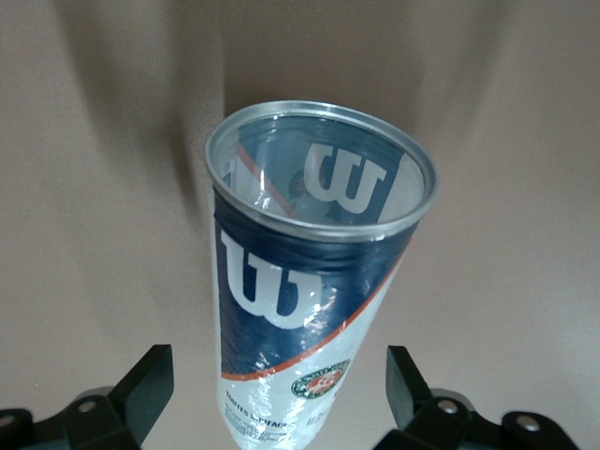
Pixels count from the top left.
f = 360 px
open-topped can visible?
Yes
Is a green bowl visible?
No
